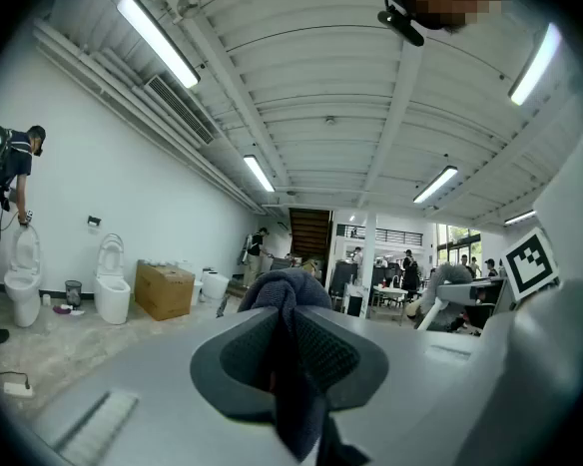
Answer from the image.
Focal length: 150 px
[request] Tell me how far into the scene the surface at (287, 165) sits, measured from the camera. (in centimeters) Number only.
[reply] 274.4
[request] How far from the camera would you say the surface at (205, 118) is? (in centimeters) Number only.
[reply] 161.1
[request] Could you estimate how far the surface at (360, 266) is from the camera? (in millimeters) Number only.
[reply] 3678
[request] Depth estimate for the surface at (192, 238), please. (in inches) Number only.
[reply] 106.9
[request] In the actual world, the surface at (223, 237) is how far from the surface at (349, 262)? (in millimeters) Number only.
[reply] 3319
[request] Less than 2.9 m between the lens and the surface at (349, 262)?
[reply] no
